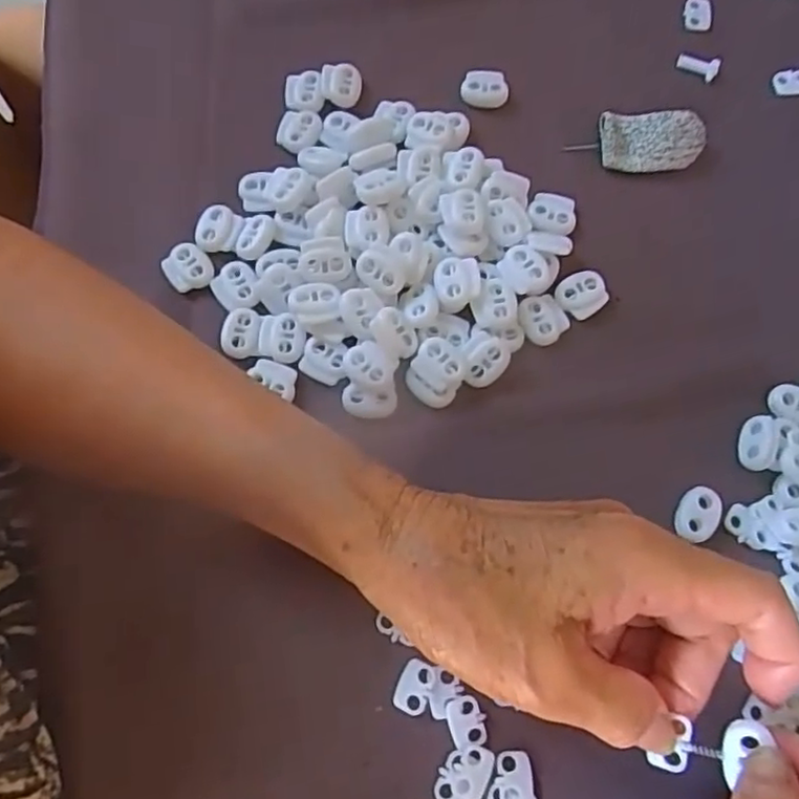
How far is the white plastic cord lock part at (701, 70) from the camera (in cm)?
33.5
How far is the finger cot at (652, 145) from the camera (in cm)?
31.8
